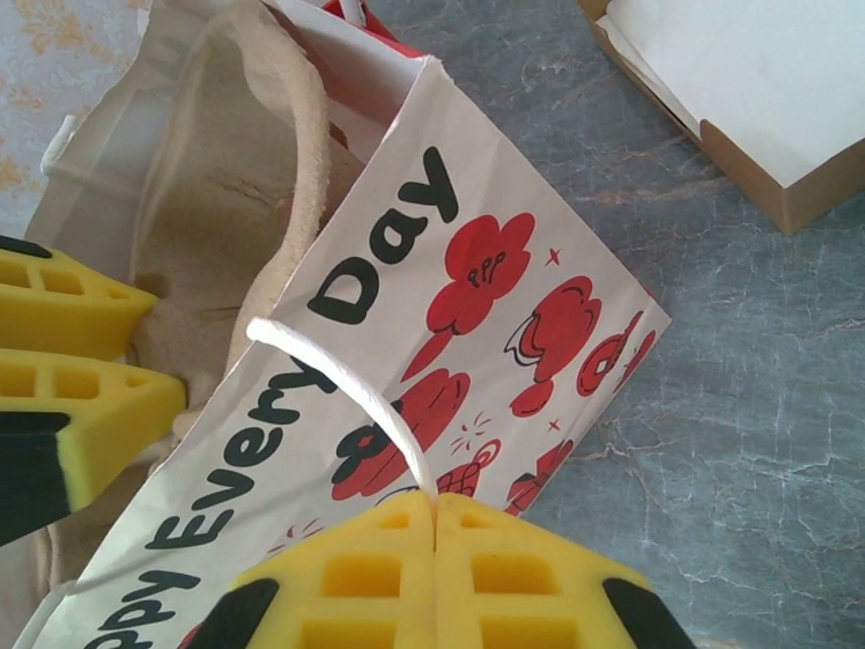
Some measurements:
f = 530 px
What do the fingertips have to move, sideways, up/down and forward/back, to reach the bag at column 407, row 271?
Should be 0.7 cm left, 3.4 cm up and 3.3 cm forward.
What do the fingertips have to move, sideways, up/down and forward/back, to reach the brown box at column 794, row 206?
Should be 17.3 cm right, 1.1 cm up and 18.5 cm forward.
